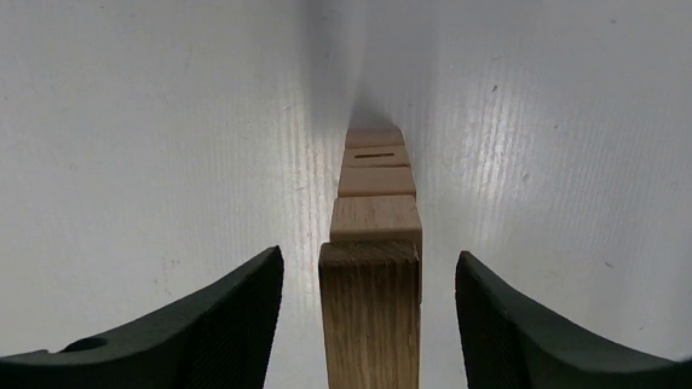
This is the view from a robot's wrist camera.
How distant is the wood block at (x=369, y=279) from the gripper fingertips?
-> 9 mm
